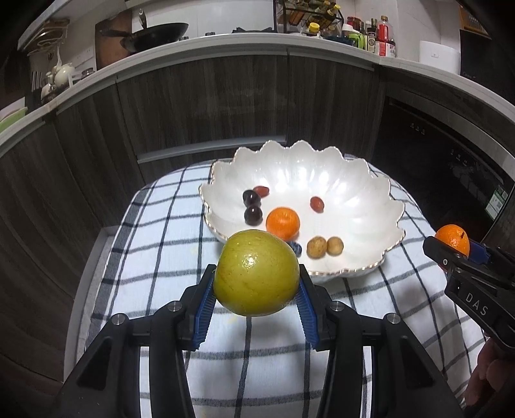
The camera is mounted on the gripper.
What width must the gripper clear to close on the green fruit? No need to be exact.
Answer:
4 cm
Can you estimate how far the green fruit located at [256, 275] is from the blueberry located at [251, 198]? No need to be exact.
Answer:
22 cm
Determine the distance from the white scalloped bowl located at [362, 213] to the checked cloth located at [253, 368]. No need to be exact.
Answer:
27 cm
